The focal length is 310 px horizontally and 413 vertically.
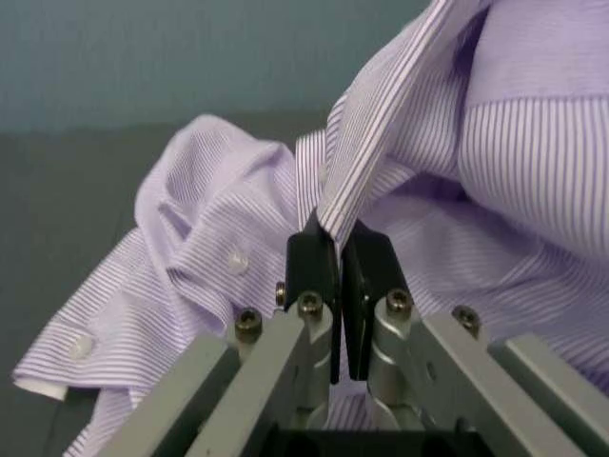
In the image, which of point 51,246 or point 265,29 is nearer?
point 51,246

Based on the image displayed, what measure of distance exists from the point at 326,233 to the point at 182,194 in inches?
5.12

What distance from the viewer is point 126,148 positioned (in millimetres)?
372

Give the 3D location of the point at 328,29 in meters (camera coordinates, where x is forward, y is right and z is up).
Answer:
(0.425, 0.038, 0.208)

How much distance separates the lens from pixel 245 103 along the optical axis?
1.490 feet

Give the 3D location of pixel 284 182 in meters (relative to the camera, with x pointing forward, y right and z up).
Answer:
(0.210, -0.011, 0.025)

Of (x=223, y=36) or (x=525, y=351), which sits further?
(x=223, y=36)

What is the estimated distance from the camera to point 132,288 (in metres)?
0.181

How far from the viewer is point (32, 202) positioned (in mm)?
292

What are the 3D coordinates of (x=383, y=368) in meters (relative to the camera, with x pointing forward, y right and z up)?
(0.096, 0.026, -0.032)

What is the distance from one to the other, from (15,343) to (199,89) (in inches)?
12.37

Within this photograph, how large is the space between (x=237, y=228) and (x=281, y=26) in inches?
11.90

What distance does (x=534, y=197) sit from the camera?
0.351 feet

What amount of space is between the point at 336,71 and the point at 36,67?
389 mm

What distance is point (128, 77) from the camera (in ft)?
1.334

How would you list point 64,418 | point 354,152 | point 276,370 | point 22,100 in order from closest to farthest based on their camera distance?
point 276,370 → point 354,152 → point 64,418 → point 22,100

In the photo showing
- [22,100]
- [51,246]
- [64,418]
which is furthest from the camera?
[22,100]

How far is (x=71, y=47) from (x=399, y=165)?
0.433 m

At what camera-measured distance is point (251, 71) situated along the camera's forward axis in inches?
17.07

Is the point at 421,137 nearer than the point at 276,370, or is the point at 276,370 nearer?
the point at 276,370

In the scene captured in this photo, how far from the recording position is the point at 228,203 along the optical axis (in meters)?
0.191

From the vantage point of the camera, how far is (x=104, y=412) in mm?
151

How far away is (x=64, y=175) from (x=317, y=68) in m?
0.329
